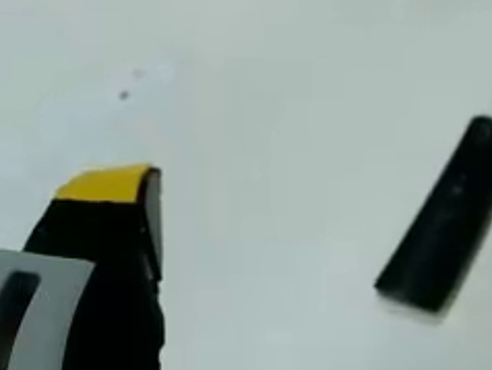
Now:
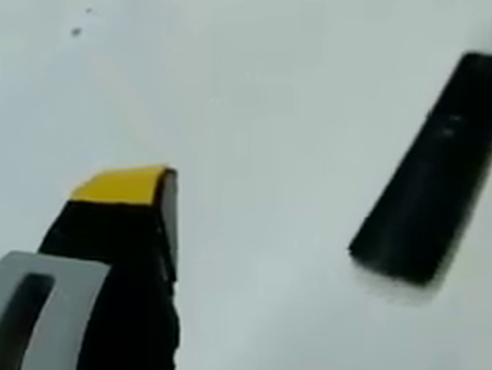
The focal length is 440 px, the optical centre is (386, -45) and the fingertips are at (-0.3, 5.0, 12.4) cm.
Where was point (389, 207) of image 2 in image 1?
[410, 249]
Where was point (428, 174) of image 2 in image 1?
[443, 221]
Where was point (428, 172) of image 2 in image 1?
[443, 219]
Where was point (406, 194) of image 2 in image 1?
[424, 238]
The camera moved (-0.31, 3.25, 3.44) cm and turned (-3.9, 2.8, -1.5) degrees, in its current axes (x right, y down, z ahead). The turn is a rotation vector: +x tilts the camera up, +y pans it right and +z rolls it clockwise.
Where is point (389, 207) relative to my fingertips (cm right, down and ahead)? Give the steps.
Match in image 1: (410, 249)
Lens distortion: too large to triangulate
Depth by eye ≈ 17.0 cm
Right of the camera ≈ 0.1 cm
Down from the camera ≈ 11.0 cm
From the fingertips = (right, down, depth) - fingertips = (0.1, 11.0, 17.0) - (-0.3, 5.0, 12.4) = (0.4, 6.0, 4.6) cm
Between the fingers? no
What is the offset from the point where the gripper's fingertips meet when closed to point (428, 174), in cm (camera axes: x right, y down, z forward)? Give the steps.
Match in image 1: (443, 221)
Lens distortion: too large to triangulate
Depth by eye ≈ 18.6 cm
Right of the camera ≈ 2.0 cm
Down from the camera ≈ 10.2 cm
From the fingertips = (right, down, depth) - fingertips = (2.0, 10.2, 18.6) - (-0.3, 5.0, 12.4) = (2.3, 5.2, 6.2) cm
Between the fingers? no
